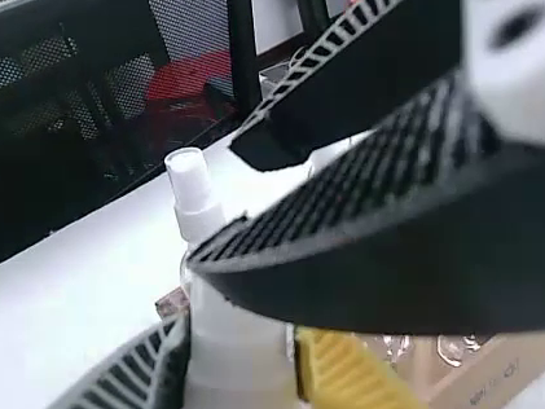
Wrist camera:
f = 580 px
Identify whichever of point <234, 119> and point <237, 347> lies farther from the camera.
point <234, 119>
is point <241, 342> closer than 21 cm to the camera
Yep.
In this picture, how far from the camera is point <458, 352>, in centimetres?
33.0
How far is point <35, 383> from me, looking through this camera, in centimetres?
40.0
Compute the depth of point <229, 392> in camera coordinates. Measure in centimetres.
11.2
Measure point <0, 225> to point <35, 383>, straight line. Measure in centimetres.
33.0
i need the depth for point <0, 225>
Measure in centimetres.
67.5
